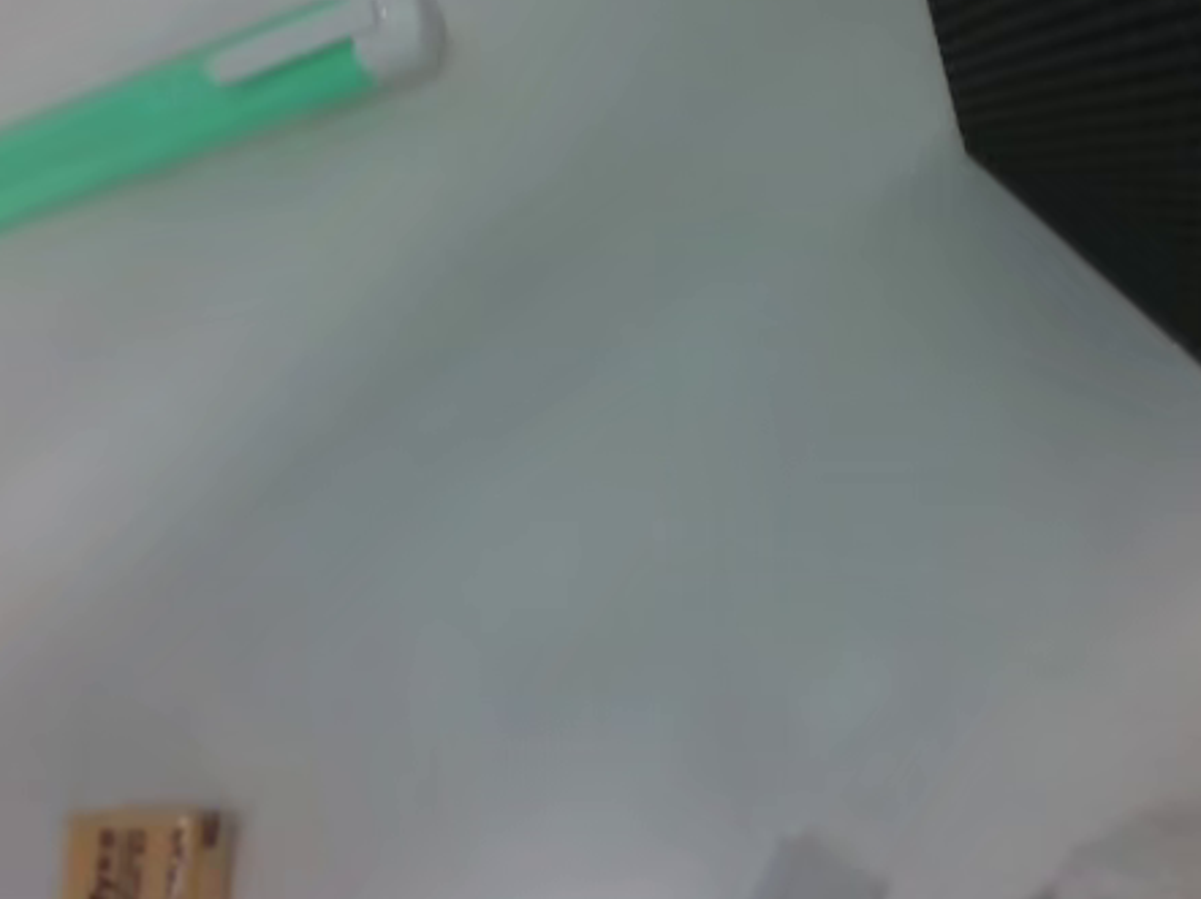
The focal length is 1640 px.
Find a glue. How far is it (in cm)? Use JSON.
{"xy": [88, 145], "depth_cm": 28.0}
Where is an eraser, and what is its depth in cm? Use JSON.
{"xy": [150, 878], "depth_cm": 23.3}
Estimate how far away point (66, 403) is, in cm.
27.3
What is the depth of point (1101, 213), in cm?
20.9
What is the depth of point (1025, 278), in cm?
23.9
